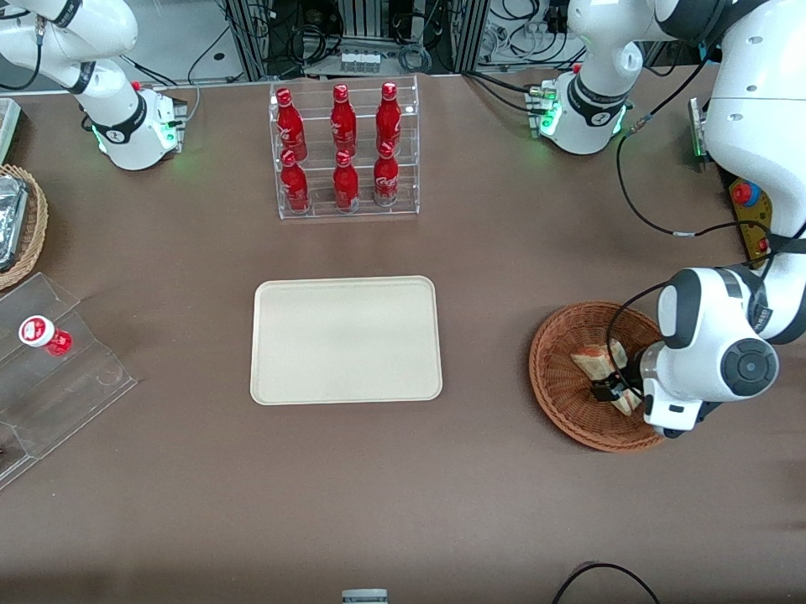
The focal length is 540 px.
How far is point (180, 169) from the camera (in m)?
1.302
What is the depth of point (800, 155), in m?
0.616
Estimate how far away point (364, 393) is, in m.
1.070
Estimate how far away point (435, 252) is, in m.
1.189
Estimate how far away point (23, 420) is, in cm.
107.5
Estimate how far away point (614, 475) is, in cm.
100.0
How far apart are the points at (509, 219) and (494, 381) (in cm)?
37.2
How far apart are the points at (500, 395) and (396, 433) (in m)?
0.218
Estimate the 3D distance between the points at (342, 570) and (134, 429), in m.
0.481
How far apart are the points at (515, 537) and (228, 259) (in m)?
0.803
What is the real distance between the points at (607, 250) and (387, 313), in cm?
49.4
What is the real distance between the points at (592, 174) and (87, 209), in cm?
117.5
